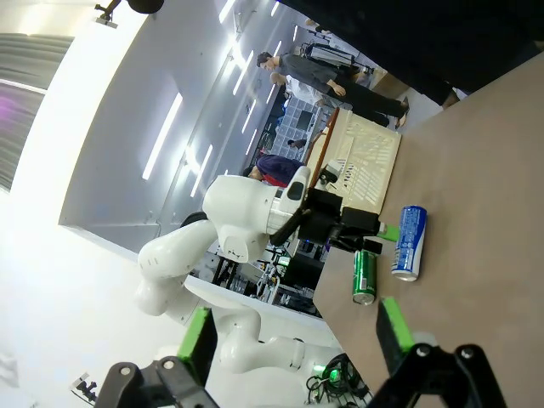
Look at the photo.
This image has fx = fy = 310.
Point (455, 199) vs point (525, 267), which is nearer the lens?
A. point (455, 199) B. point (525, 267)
B. point (525, 267)
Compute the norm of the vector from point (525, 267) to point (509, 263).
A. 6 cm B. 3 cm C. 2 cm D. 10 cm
B. 3 cm
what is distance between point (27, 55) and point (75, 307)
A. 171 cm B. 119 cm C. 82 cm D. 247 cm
D. 247 cm
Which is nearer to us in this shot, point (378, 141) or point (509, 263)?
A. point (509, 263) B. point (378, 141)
A. point (509, 263)
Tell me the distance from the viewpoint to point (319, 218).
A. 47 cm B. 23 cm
A. 47 cm
